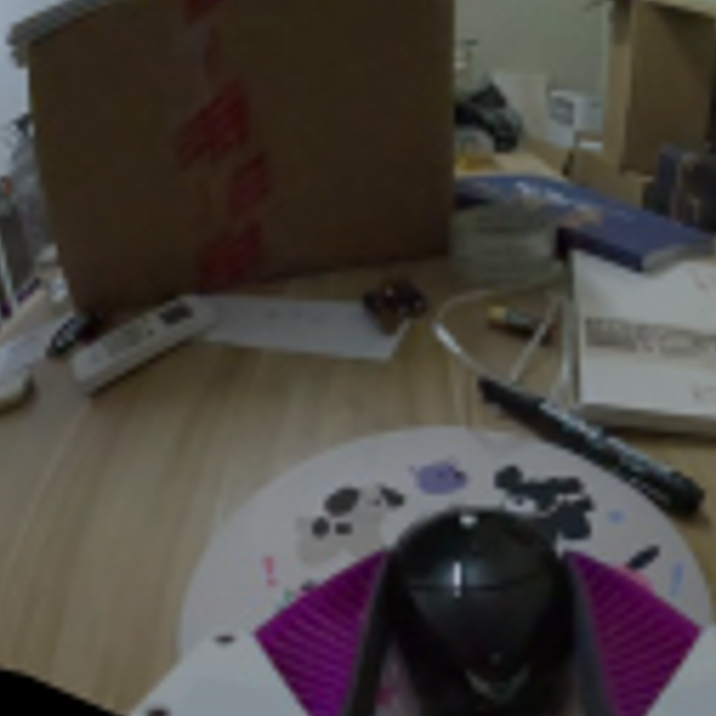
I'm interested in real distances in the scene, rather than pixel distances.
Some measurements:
The distance of pixel [559, 241] from pixel [633, 224] is about 100 mm.
The camera sees pixel [196, 713] at a depth of 78 mm.
distance from pixel [571, 48] to pixel [406, 429] is roughly 3847 mm
Measured point to point, pixel [639, 292] and pixel [196, 713] are 409 mm apart.
Relative to the camera, pixel [639, 292] sits at a depth of 361 mm.
The scene depth at pixel [559, 241] is 458 mm.
Seen from the camera, pixel [633, 224] lies at a depth of 466 mm.
Pixel [406, 429] has a depth from the camera of 288 mm.
